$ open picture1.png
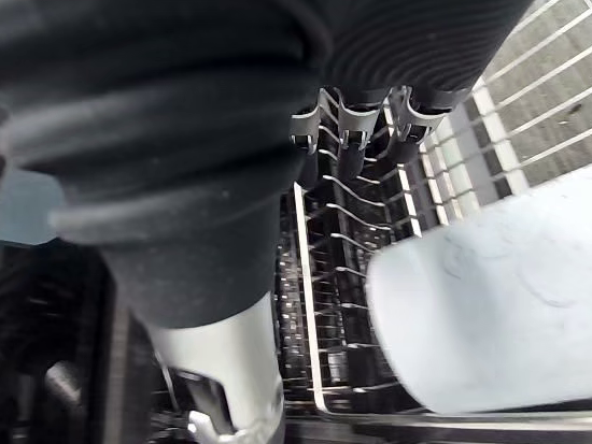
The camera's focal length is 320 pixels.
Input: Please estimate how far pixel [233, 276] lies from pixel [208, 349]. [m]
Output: 0.017
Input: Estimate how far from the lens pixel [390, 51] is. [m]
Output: 0.074
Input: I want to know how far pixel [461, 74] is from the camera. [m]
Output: 0.090
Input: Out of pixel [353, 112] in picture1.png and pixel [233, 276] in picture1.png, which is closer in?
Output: pixel [233, 276] in picture1.png
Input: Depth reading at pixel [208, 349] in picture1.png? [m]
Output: 0.064
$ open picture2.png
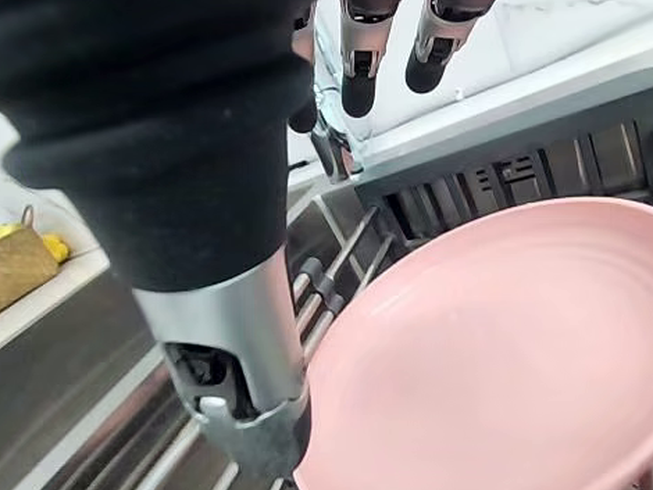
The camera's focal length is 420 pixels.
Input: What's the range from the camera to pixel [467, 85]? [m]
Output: 0.435
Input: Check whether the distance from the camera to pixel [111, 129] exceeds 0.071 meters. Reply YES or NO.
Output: NO
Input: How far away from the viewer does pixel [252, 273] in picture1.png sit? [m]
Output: 0.063
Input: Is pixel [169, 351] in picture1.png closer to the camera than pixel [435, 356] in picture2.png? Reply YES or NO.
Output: YES
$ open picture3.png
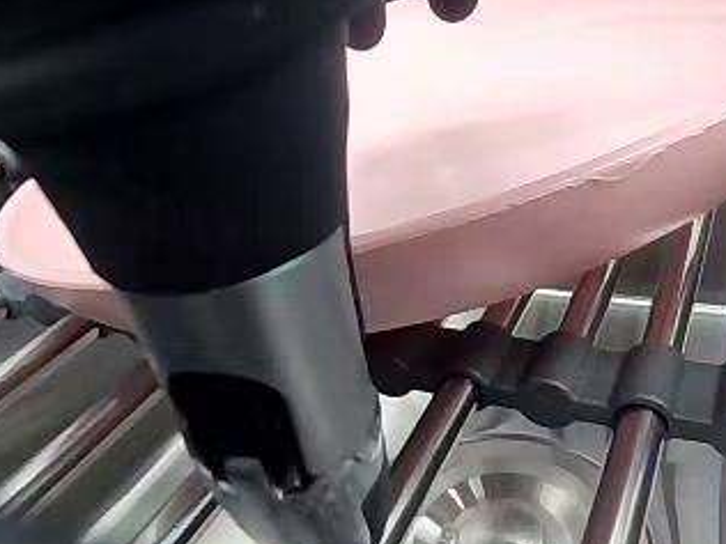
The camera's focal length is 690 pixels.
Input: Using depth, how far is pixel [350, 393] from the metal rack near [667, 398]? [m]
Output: 0.067
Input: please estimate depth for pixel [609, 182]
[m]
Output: 0.102
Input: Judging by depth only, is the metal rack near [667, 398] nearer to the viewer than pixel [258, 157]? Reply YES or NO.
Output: NO
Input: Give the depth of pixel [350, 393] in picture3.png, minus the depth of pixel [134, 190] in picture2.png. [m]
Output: 0.024
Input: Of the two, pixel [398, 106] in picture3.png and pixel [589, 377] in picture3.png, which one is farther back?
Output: pixel [398, 106] in picture3.png
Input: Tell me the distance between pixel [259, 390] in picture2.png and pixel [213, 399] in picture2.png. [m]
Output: 0.008
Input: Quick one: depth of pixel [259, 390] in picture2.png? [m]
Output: 0.071
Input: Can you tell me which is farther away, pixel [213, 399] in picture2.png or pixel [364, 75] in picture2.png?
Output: pixel [364, 75] in picture2.png
